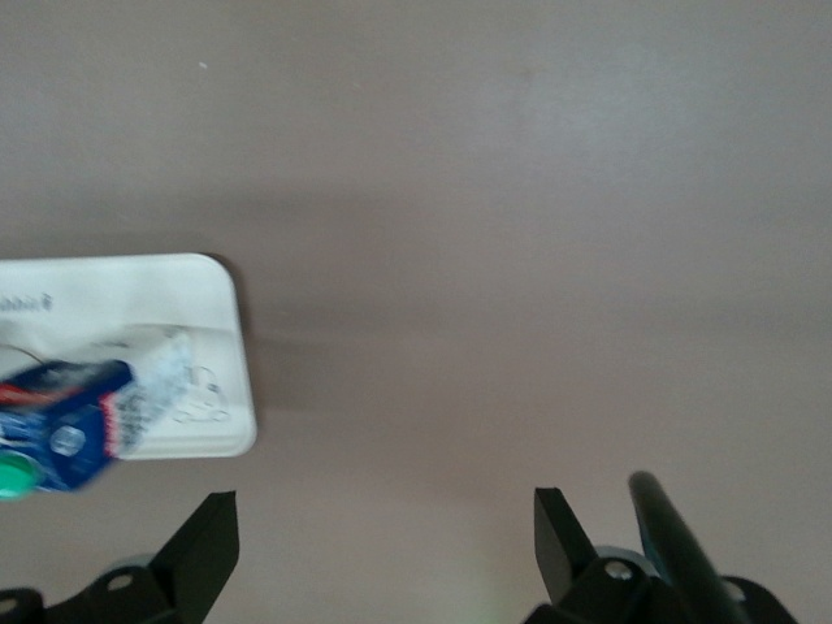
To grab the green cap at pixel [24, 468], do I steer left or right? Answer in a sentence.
The green cap at pixel [24, 468] is positioned to the gripper's left.

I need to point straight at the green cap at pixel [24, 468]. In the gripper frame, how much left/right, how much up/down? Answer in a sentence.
The in-plane displacement from the gripper axis to the green cap at pixel [24, 468] amounts to 23.8 centimetres to the left and 5.6 centimetres down.

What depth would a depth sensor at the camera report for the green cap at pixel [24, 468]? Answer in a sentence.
From where the picture was taken, the green cap at pixel [24, 468] is about 31.6 centimetres away.

